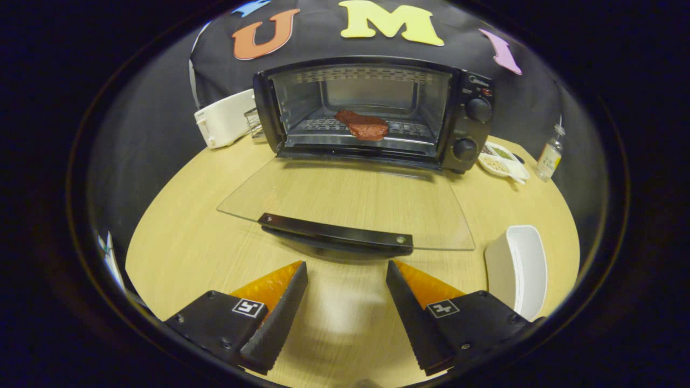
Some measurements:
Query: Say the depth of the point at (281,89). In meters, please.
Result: 0.22m.
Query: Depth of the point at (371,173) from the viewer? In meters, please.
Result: 0.27m.
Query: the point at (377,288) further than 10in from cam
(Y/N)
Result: N.
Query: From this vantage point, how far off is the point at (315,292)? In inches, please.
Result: 6in.
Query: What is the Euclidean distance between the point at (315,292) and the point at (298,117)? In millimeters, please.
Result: 335mm.
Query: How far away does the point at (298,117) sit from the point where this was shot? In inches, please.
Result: 12in.
